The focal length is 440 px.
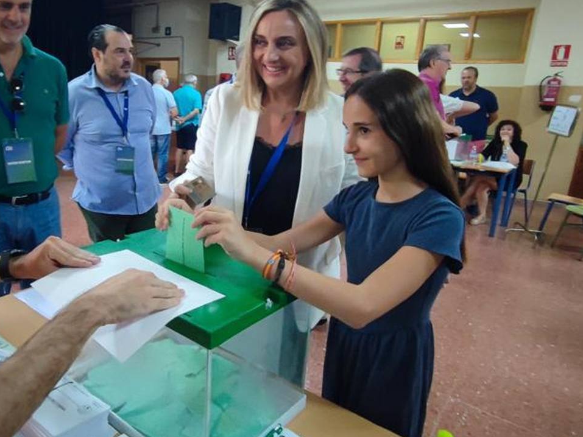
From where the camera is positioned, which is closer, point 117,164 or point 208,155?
point 208,155

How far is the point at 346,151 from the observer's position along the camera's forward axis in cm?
106

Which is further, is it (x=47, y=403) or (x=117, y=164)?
(x=117, y=164)

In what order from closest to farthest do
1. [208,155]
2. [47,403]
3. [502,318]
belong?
1. [47,403]
2. [208,155]
3. [502,318]

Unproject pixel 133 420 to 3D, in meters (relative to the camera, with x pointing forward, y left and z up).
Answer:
(0.83, 0.31, -0.39)

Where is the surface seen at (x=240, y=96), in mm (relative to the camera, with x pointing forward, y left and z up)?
(1393, 166, 390)

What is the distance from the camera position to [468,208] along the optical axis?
19.5 ft

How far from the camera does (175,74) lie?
9.83 m

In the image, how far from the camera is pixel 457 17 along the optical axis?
7.40m

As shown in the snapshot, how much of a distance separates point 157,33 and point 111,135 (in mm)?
8718

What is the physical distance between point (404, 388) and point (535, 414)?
1499mm

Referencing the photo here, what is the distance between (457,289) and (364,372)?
2.69 meters

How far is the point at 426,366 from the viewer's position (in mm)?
1164

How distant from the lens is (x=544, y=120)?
686cm

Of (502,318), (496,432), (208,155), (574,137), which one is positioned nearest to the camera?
(208,155)

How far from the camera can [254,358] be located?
0.95m

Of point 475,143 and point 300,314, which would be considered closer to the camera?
point 300,314

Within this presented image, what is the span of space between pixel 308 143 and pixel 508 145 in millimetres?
5044

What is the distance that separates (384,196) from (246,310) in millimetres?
505

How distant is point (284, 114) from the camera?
1381mm

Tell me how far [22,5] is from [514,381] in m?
2.92

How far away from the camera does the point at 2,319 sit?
1.12 meters

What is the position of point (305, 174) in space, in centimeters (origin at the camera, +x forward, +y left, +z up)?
(132, -3, 13)
